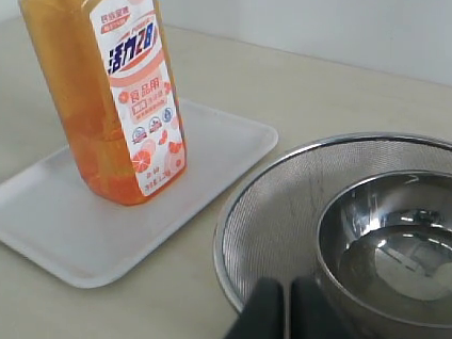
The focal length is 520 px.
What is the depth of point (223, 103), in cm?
63.6
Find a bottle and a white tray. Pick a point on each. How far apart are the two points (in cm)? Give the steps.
Bottle: at (90, 7), depth: about 36.7 cm
White tray: at (84, 238), depth: about 45.3 cm
Gap across the image: about 17.4 cm
Depth gap = 45.3 - 36.7 = 8.6 cm
Distance = sqrt(gap across the image^2 + depth gap^2) = sqrt(17.4^2 + 8.6^2) = 19.4 cm
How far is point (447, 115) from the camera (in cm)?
58.0
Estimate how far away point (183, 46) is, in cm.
79.8
